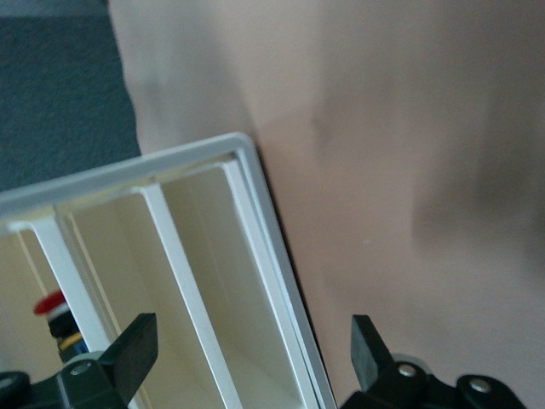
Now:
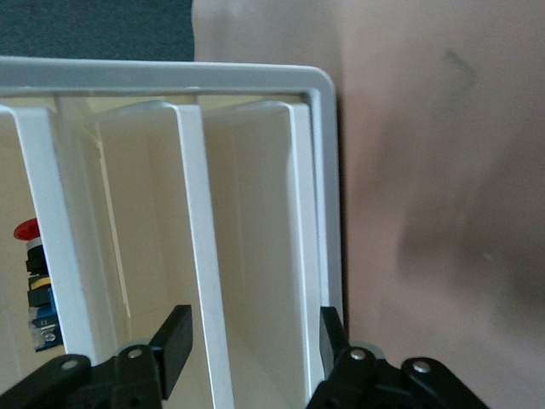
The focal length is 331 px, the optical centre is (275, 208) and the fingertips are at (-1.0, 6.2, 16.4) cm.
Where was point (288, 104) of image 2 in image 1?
[222, 163]
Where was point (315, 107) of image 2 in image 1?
[242, 160]
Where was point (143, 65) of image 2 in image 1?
[112, 168]
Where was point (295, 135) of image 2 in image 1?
[233, 184]
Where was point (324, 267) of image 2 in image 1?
[279, 273]
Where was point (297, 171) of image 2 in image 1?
[241, 209]
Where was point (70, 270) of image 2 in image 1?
[94, 324]
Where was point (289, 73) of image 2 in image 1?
[217, 143]
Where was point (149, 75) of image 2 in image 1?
[118, 174]
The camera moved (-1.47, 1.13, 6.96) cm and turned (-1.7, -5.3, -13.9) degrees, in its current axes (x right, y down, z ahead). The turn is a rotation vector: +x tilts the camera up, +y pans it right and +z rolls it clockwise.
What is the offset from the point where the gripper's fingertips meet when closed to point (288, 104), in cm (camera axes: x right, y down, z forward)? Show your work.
Match in image 1: (222, 163)
Lens distortion: small
Without the rotation = (222, 163) rotated by (1.7, 5.3, 13.9) degrees = (266, 146)
Disparity in y = 146 − 104 = 42 px
Pixels from centre = 146 − 208 = -62 px
Depth = (focal length × move down − pixels from centre × move ahead) ÷ disparity = (331 × 1.13 − (-62) × 6.96) ÷ 42 = (374.03 − (-431.52)) ÷ 42 = 805.55 ÷ 42 = 19.2 cm
Right of the camera = (x − centre x) × depth ÷ focal length = (288 − 275) × 19.2 ÷ 331 = 0.8 cm
Down from the camera = (y − centre y) × depth ÷ focal length = (104 − 208) × 19.2 ÷ 331 = -6.0 cm
Offset = (right, down, depth) − fingertips = (0.8, -6.0, 19.2) − (-1.0, 6.2, 16.4) = (1.8, -12.2, 2.8) cm
Between the fingers? no
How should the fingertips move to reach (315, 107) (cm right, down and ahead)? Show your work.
Match in image 1: (242, 160)
Lens distortion: small
Without the rotation = (242, 160) rotated by (1.7, 5.3, 13.9) degrees = (286, 147)
Disparity in y = 147 − 107 = 40 px
Pixels from centre = 147 − 208 = -61 px
Depth = (focal length × move down − pixels from centre × move ahead) ÷ disparity = (331 × 1.13 − (-61) × 6.96) ÷ 40 = (374.03 − (-424.56)) ÷ 40 = 798.59 ÷ 40 = 20.0 cm
Right of the camera = (x − centre x) × depth ÷ focal length = (315 − 275) × 20.0 ÷ 331 = 2.4 cm
Down from the camera = (y − centre y) × depth ÷ focal length = (107 − 208) × 20.0 ÷ 331 = -6.1 cm
Offset = (right, down, depth) − fingertips = (2.4, -6.1, 20.0) − (-1.0, 6.2, 16.4) = (3.4, -12.3, 3.6) cm
Between the fingers? no
